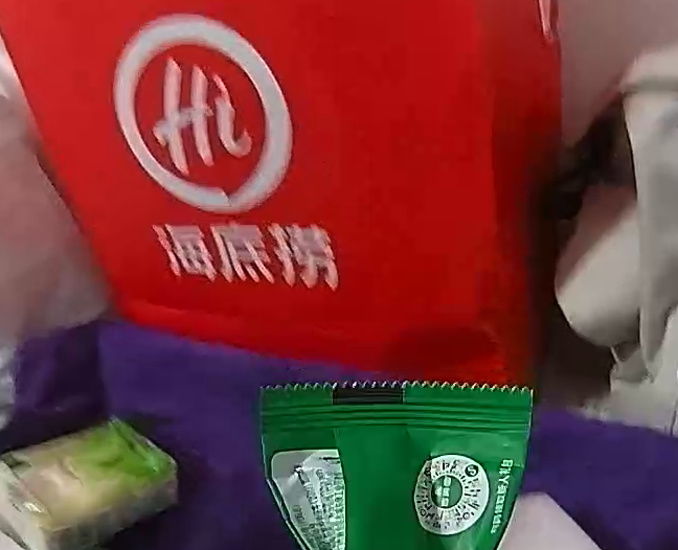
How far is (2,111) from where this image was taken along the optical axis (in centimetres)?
38.9

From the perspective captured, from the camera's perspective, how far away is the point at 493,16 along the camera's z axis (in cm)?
20.1

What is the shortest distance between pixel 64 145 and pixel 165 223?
7.0 cm

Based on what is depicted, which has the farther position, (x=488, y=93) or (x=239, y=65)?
(x=239, y=65)

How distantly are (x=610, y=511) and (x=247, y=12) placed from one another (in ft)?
0.73

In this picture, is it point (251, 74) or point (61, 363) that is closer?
point (251, 74)

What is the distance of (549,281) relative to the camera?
28.9 cm

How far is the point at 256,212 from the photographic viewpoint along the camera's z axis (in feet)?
0.87

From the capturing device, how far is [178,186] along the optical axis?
27.6 centimetres

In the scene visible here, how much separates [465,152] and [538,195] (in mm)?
63

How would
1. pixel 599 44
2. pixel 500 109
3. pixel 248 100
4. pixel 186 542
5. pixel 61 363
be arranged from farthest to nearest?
pixel 61 363 > pixel 599 44 > pixel 186 542 > pixel 248 100 > pixel 500 109

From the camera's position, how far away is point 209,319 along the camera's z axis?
0.32 metres

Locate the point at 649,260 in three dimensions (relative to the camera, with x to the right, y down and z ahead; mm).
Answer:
(113, -10, 220)

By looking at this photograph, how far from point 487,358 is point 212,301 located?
0.13 metres

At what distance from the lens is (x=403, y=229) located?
9.45 inches

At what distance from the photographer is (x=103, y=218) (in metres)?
0.32

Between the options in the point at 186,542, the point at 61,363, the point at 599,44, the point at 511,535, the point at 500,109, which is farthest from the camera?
the point at 61,363

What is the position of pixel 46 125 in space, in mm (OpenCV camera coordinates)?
(-145, -82, 296)

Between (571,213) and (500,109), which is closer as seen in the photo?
(500,109)

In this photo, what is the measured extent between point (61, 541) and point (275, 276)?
14.4 cm

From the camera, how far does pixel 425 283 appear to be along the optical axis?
0.818ft

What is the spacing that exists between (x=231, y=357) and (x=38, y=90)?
0.17 metres

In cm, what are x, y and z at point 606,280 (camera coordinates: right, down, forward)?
(10.3, -0.1, 23.8)
